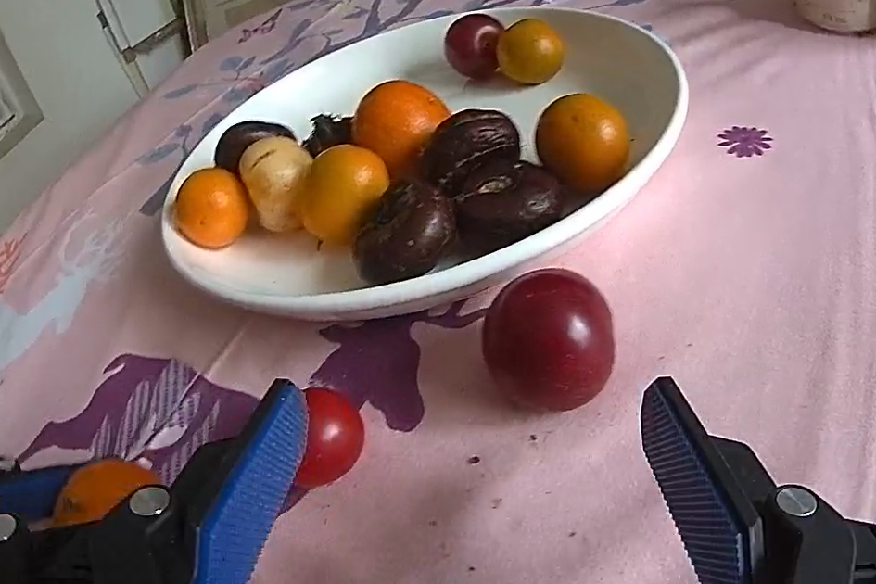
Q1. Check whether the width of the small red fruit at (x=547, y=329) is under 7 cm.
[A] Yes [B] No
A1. [A]

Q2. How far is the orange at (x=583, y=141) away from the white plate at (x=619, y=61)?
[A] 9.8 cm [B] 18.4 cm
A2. [A]

